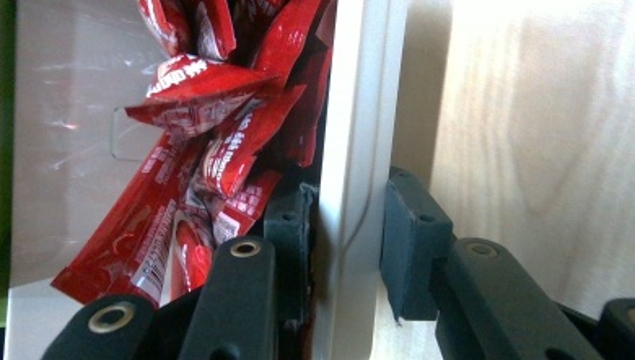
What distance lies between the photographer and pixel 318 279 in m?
0.084

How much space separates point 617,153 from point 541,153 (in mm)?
16

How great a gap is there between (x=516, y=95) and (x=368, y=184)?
0.176 ft

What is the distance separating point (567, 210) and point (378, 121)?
0.179 feet

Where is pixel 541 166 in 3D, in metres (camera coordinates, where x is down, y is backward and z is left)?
(-0.004, -0.096, -0.060)

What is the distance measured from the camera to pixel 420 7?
12.7 cm

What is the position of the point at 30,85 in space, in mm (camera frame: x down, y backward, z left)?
(-37, -134, 113)

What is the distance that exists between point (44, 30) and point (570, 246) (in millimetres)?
193

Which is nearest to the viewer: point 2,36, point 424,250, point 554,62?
point 424,250

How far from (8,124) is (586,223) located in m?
0.191

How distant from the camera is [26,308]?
0.127 meters

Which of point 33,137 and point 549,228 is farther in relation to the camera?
point 33,137

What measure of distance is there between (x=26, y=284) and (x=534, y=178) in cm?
18.4

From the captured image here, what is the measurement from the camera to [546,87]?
0.095m

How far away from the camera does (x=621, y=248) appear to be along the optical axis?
0.271ft

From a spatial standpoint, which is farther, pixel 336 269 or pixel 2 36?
pixel 2 36

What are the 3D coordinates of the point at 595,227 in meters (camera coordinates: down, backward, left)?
(0.011, -0.086, -0.067)

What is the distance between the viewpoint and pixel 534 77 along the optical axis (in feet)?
0.320

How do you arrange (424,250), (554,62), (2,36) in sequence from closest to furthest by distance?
(424,250)
(554,62)
(2,36)

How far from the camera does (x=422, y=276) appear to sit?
7.4 centimetres

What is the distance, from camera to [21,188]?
0.443ft

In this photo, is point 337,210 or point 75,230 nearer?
point 337,210

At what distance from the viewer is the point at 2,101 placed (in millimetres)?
127
